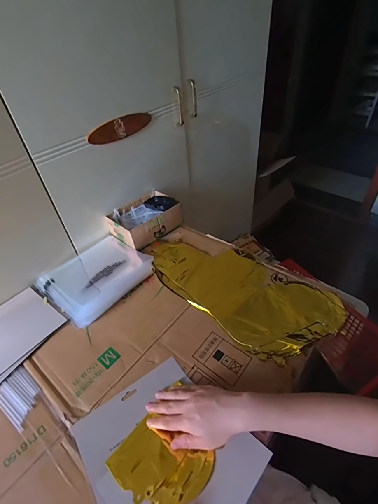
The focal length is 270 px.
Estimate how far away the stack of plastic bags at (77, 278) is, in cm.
68.4
